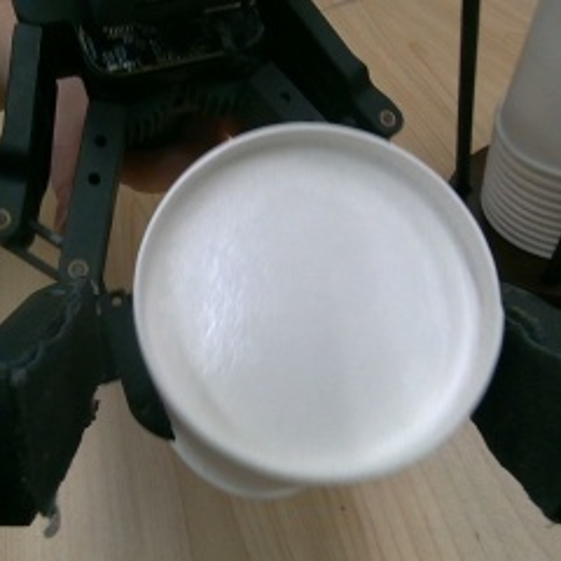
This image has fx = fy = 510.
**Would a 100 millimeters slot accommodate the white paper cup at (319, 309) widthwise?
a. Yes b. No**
a

